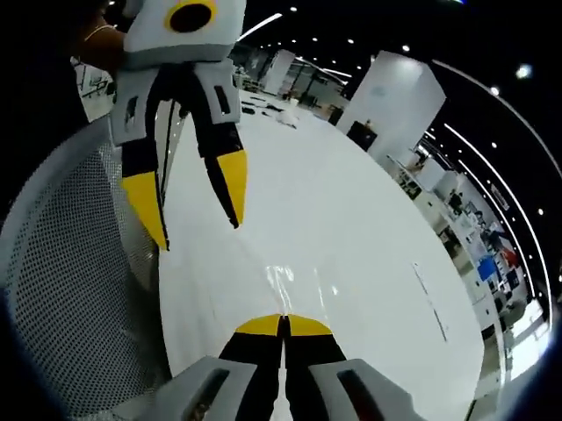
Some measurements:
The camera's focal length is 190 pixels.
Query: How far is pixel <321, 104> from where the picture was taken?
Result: 520.6cm
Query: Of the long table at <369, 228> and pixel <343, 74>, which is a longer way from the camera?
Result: pixel <343, 74>
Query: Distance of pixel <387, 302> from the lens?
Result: 30.1cm
